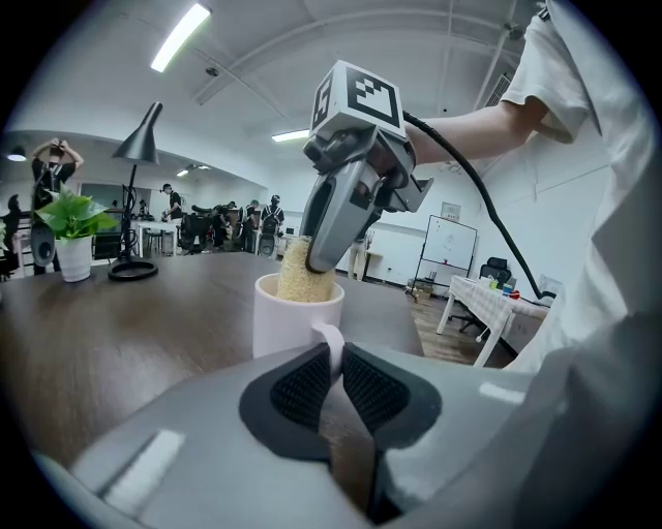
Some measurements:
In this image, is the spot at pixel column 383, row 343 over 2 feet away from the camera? No
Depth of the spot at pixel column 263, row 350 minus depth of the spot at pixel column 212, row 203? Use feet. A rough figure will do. Approximately -11 feet
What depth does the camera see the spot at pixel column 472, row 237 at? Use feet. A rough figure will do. Approximately 9 feet
